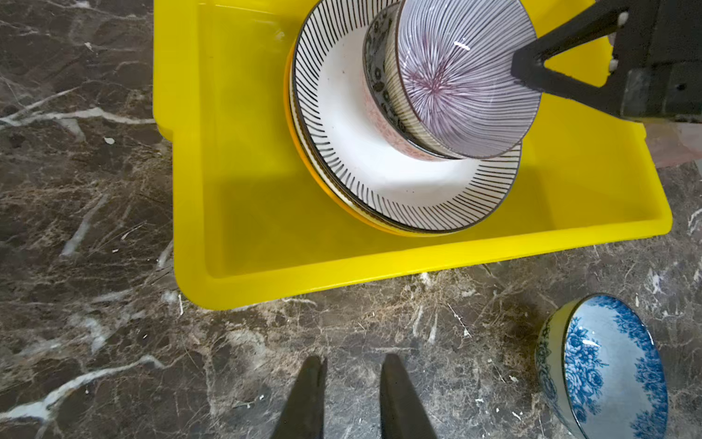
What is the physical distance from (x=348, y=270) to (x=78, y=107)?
222 millimetres

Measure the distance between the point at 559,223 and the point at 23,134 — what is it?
45.8 cm

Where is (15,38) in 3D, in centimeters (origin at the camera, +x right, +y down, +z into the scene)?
(-23.2, -11.7, 21.1)

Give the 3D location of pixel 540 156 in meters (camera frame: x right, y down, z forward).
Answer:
(0.213, -0.067, 0.349)

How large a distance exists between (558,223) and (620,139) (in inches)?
3.71

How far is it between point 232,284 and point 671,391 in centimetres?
48.6

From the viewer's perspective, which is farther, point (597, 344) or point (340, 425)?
point (597, 344)

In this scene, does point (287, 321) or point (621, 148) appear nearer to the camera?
point (287, 321)

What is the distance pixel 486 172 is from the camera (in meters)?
0.269

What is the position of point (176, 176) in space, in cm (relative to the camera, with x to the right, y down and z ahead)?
(-7.8, -1.8, 14.0)

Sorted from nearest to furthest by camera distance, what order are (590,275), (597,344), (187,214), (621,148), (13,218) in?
(187,214) < (13,218) < (621,148) < (597,344) < (590,275)

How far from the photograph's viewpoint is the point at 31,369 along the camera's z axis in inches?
7.37

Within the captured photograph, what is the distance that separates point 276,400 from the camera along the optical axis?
0.742 feet

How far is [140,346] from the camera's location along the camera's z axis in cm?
20.6

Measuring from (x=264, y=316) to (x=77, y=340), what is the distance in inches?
4.29

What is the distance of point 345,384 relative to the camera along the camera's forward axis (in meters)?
0.243

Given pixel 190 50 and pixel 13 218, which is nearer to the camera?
pixel 190 50

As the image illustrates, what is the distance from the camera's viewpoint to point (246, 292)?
14.1cm

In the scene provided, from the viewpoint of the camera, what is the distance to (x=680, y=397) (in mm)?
361

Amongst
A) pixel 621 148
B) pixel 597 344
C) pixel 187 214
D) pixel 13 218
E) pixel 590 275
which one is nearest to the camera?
pixel 187 214

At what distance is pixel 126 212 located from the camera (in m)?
0.216

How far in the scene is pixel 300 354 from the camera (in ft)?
0.778

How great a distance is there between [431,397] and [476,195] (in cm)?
15.6
